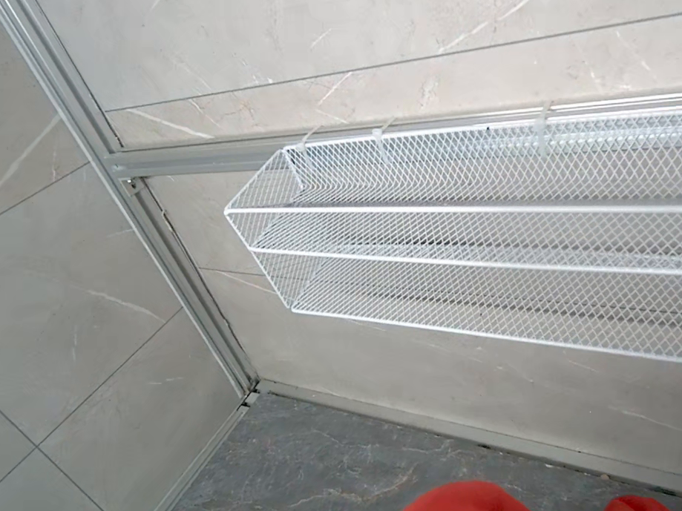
What depth does the camera see the point at 556,486 at?
[A] 149 mm [B] 290 mm [C] 568 mm
Answer:
C
How far away does the point at 146,54 sit from the point where this was shot?
[A] 368 mm [B] 625 mm
Answer:
B
Relative to the camera, is the point at 608,152 farther off than the point at 68,282?
[A] Yes [B] No
Answer:
B
Give me the range from the camera to the point at 663,429.
[A] 278 mm [B] 151 mm [C] 938 mm [D] 511 mm
Answer:
D
